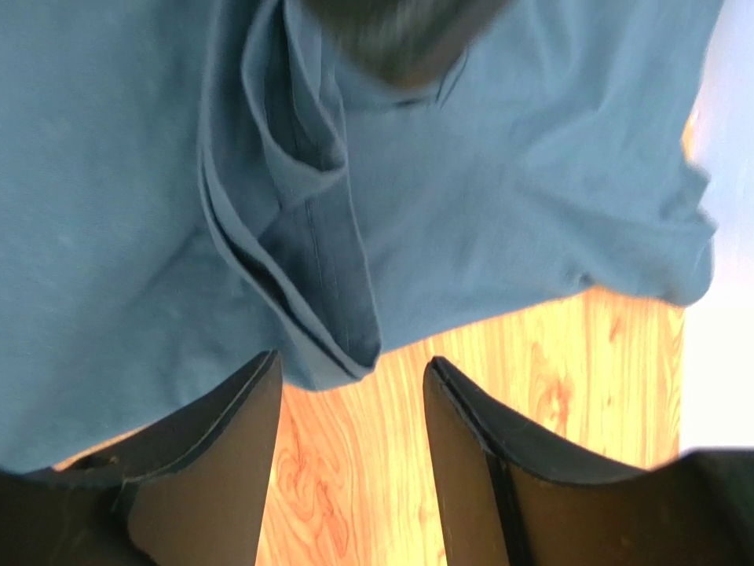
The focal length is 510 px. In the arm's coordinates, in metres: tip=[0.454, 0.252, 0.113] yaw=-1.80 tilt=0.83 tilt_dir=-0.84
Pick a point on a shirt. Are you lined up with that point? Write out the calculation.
Shirt: pixel (312, 272)
Spot straight below the gripper: (260, 289)
Error right in the image: about 0.028 m
Error up in the image: about 0.001 m
Image right, in the arm's axes = (cos(yaw), sin(yaw)) = (cos(-1.80), sin(-1.80)) = (-0.227, -0.974)
Image up, in the arm's axes = (-sin(yaw), cos(yaw)) = (0.974, -0.227)
Move = error right * image right + error up * image up = 0.028 * (-0.227, -0.974) + 0.001 * (0.974, -0.227) = (-0.005, -0.027) m
New position = tip + move = (0.454, 0.252) + (-0.005, -0.027) = (0.449, 0.225) m
Length of the move = sqrt((-0.005)^2 + (-0.027)^2) = 0.027 m
Lined up (within 0.02 m)? 0.027 >= 0.02, so no
